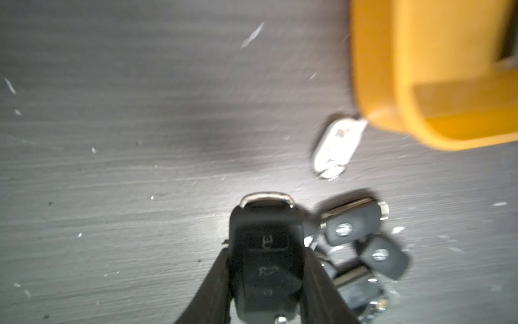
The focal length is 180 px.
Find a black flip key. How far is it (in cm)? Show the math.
Location: (348, 223)
Opposite edges: (349, 203), (361, 237)
Size in the image = √((361 - 349)² + (237 - 203)²) = 36 px
True size ≈ 3.4 cm
Depth = focal length × true size / size in the image = 180 × 3.4 / 36 = 17.0 cm
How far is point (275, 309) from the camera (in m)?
0.066
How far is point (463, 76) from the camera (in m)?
0.177
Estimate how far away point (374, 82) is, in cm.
13.4
